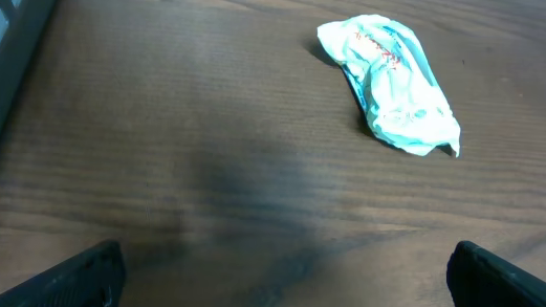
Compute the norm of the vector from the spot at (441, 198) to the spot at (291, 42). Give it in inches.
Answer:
Approximately 6.1 in
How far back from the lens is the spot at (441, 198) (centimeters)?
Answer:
Approximately 21.6 cm
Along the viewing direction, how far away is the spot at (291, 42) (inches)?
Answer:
Approximately 10.2 in
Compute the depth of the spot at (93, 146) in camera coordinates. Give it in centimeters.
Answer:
Approximately 19.4 cm
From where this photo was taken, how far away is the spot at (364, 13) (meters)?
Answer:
Approximately 0.290 m
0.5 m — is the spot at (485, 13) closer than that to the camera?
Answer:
Yes
